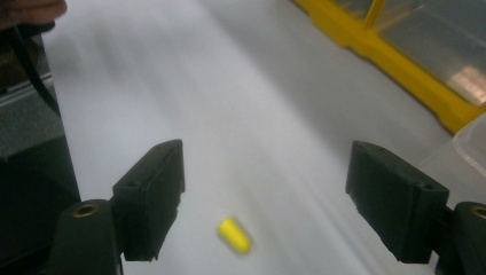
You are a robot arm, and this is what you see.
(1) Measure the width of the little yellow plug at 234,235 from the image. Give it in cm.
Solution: ~1.2 centimeters.
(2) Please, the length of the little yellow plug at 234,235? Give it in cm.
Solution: ~2.6 centimeters.
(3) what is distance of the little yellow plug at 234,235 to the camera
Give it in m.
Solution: ~0.166 meters.
